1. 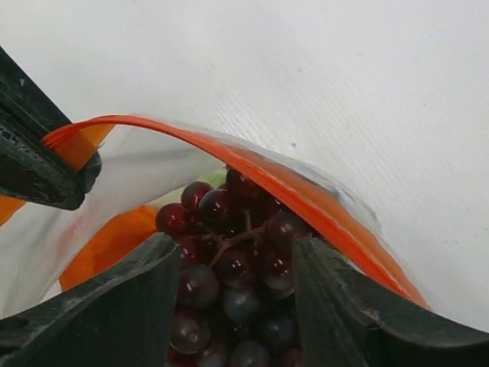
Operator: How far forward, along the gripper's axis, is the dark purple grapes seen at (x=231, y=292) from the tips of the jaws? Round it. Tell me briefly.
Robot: The dark purple grapes seen at (x=231, y=292): 2 centimeters.
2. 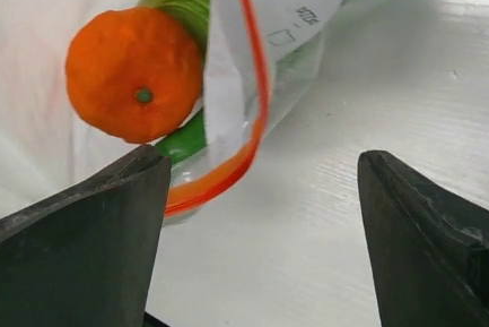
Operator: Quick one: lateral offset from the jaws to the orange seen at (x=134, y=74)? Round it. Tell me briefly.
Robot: 6 centimeters left, roughly.
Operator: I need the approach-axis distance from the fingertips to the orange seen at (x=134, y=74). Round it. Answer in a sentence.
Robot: I'd say 8 centimeters.
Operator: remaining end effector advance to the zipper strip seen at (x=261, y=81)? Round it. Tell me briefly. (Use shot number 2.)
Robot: Roughly 4 centimeters.
